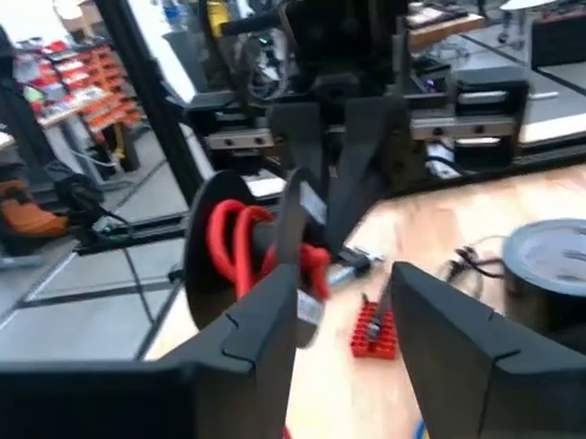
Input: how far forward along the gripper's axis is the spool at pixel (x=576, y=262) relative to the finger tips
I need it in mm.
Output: ~236 mm.
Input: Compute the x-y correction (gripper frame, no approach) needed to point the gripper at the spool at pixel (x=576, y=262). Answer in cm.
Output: 24.6 cm right, then 11.6 cm down.
